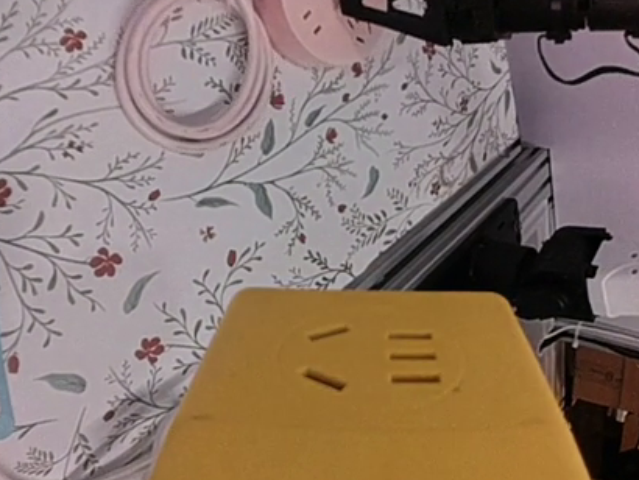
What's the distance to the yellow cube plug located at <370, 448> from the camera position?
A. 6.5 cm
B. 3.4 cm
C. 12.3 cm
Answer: A
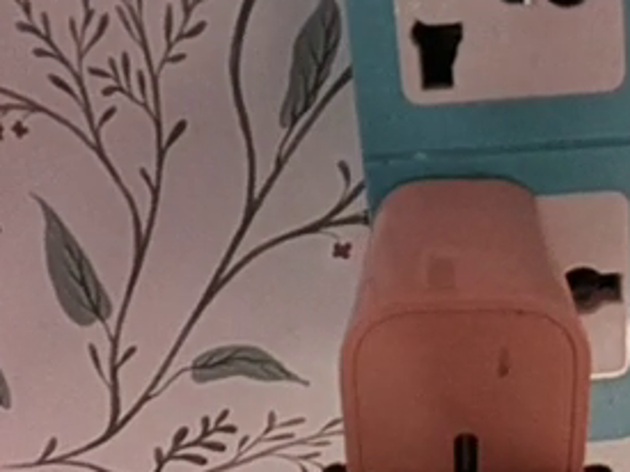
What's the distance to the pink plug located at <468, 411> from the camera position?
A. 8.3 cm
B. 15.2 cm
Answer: A
